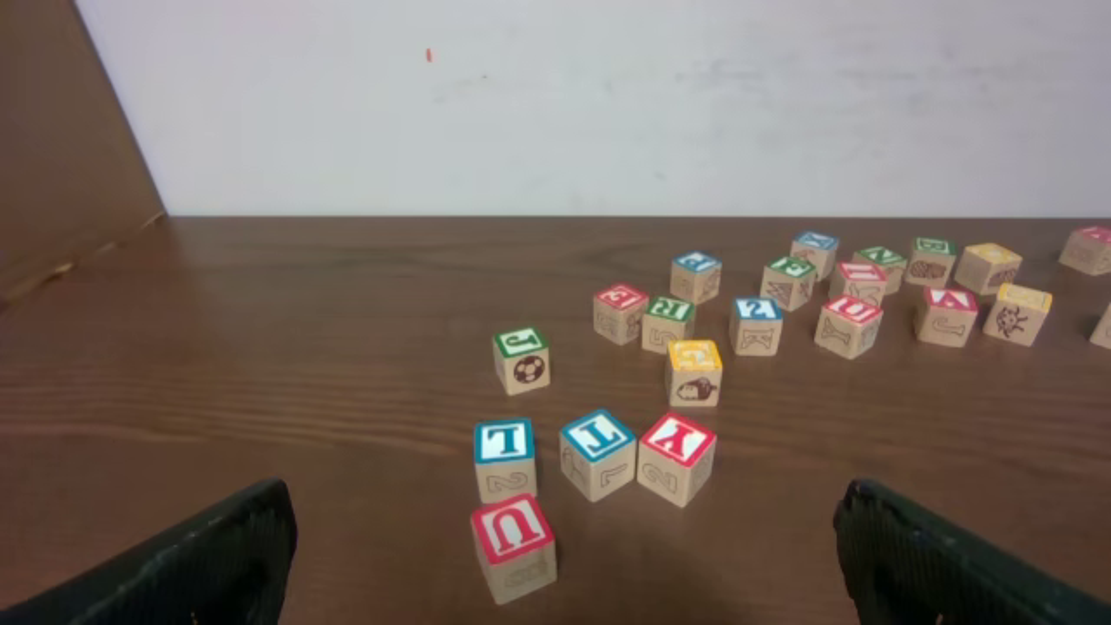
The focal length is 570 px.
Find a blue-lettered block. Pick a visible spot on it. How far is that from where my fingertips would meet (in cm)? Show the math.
Where the fingertips would meet: pixel (553, 512), depth ≈ 9.5 cm
Blue-lettered block: pixel (504, 436), depth ≈ 29.7 cm
Ahead = object depth − fingertip depth = 29.7 − 9.5 = 20.2 cm
Right of the fingertips ≈ -2.8 cm
Down from the fingertips ≈ 3.1 cm
Distance = √(ahead² + right² + down²) = √(20.2² + (-2.8)² + 3.1²) = 20.6 cm
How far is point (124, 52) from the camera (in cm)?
57.7
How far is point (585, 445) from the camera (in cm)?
29.0
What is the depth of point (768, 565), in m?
0.263
